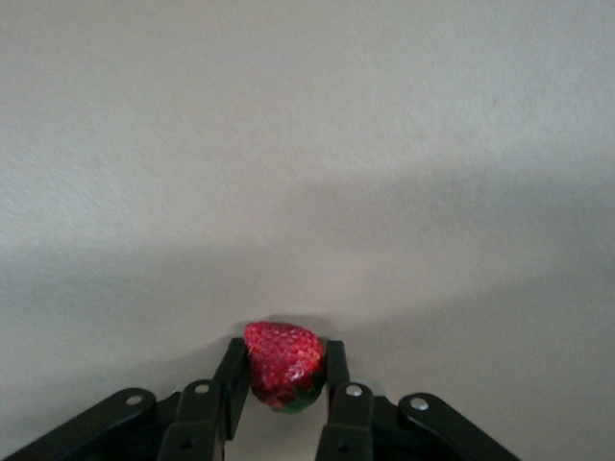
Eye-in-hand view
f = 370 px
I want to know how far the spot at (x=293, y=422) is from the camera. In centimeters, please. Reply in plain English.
The depth of the spot at (x=293, y=422) is 16.4 centimeters.
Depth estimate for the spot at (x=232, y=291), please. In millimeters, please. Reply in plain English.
The camera sees the spot at (x=232, y=291) at a depth of 159 millimeters.
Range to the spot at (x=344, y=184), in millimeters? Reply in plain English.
The camera sees the spot at (x=344, y=184) at a depth of 157 millimeters.
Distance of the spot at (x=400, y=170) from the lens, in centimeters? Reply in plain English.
In camera coordinates, the spot at (x=400, y=170) has a depth of 15.8 centimeters.
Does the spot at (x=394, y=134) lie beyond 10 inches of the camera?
No
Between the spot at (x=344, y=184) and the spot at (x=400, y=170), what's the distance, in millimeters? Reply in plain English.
The distance of the spot at (x=344, y=184) from the spot at (x=400, y=170) is about 24 millimeters.
